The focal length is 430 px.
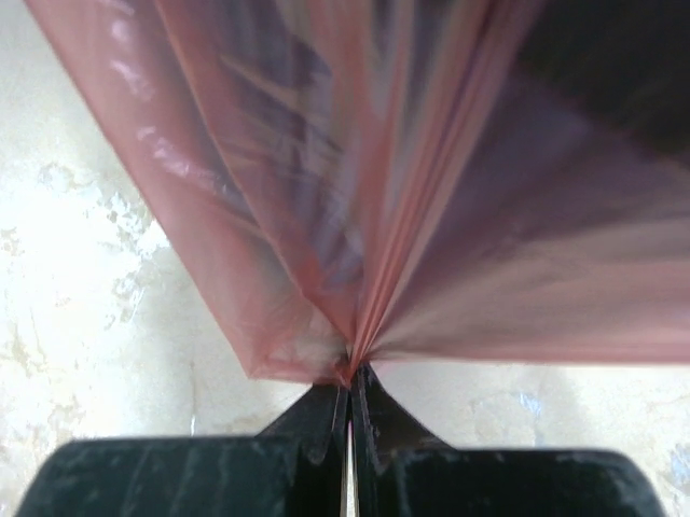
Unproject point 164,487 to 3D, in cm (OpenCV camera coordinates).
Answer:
(-1.3, 1.6, 2.9)

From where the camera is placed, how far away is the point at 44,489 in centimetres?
2.9

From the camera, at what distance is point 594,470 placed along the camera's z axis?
0.030 meters

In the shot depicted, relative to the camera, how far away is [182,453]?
0.031 m

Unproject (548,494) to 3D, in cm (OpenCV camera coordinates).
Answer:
(1.3, 1.6, 2.9)

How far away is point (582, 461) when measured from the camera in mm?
30

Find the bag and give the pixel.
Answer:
(377, 161)

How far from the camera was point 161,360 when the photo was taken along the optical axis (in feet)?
0.838

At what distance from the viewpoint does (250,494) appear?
1.14 inches

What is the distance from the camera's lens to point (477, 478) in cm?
3.0

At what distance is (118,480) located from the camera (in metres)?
0.030
